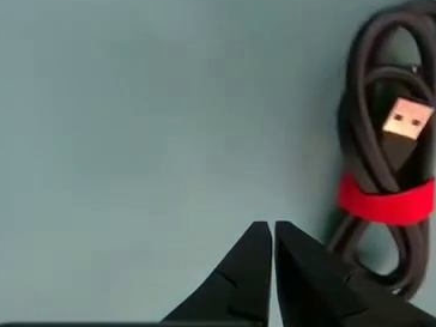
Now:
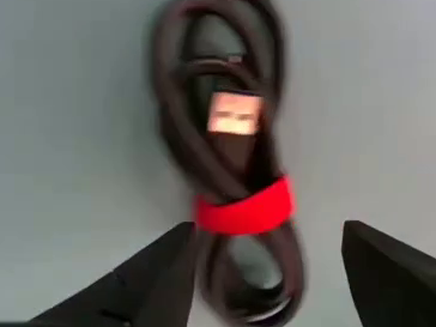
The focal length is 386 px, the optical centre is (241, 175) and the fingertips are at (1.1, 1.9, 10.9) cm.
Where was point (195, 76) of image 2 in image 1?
[379, 80]
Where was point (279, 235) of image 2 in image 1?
[415, 229]
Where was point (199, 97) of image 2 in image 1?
[375, 96]
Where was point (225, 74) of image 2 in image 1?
[405, 82]
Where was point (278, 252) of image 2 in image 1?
[409, 243]
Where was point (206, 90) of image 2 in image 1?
[385, 92]
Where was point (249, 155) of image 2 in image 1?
[409, 156]
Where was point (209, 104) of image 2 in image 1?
[388, 108]
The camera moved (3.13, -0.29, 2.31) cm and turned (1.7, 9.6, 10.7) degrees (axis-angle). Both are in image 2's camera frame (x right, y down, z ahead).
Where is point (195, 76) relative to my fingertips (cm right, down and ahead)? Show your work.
Same point in image 1: (379, 80)
Lens distortion: small
Without the rotation = (379, 80) rotated by (-1.7, -9.6, -10.7) degrees = (291, 79)
Parallax in x = 291 - 195 = 96 px
Pixels from centre = 291 - 241 = 50 px
Depth = (focal length × move right - pixels from centre × move ahead) / parallax = (386 × 3.13 - 50 × 2.31) / 96 = (1208.18 - 115.5) / 96 = 1092.68 / 96 = 11.4 cm
Right of the camera = (x - centre x) × depth / focal length = (195 - 241) × 11.4 / 386 = -1.4 cm
Down from the camera = (y - centre y) × depth / focal length = (76 - 175) × 11.4 / 386 = -2.9 cm
Offset = (right, down, depth) - fingertips = (-1.4, -2.9, 11.4) - (1.1, 1.9, 10.9) = (-2.5, -4.8, 0.5) cm
Would the fingertips close on that exact spot? no
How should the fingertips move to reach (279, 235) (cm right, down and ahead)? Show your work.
Same point in image 1: (415, 229)
Lens distortion: small
Without the rotation = (415, 229) rotated by (-1.7, -9.6, -10.7) degrees = (350, 211)
Parallax in x = 350 - 279 = 71 px
Pixels from centre = 350 - 241 = 109 px
Depth = (focal length × move right - pixels from centre × move ahead) / parallax = (386 × 3.13 - 109 × 2.31) / 71 = (1208.18 - 251.79) / 71 = 956.39 / 71 = 13.5 cm
Right of the camera = (x - centre x) × depth / focal length = (279 - 241) × 13.5 / 386 = 1.3 cm
Down from the camera = (y - centre y) × depth / focal length = (235 - 175) × 13.5 / 386 = 2.1 cm
Offset = (right, down, depth) - fingertips = (1.3, 2.1, 13.5) - (1.1, 1.9, 10.9) = (0.2, 0.2, 2.6) cm
Would the fingertips close on that exact spot? no
